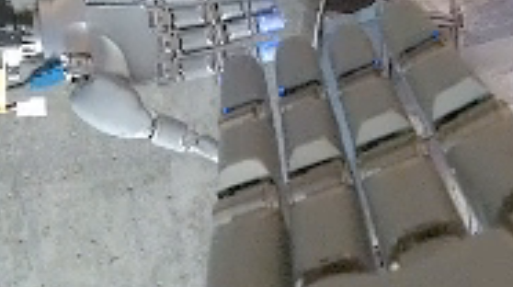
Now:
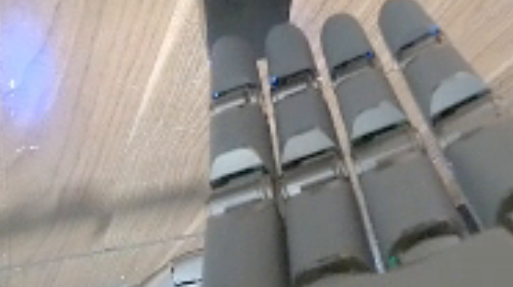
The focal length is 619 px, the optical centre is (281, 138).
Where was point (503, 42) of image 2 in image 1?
out of view
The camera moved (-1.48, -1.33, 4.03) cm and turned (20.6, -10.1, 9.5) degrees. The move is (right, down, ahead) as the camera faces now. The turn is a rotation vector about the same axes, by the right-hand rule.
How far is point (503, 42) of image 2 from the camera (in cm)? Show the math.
Same point in image 1: out of view, so can't triangulate
Depth ≈ 44.0 cm
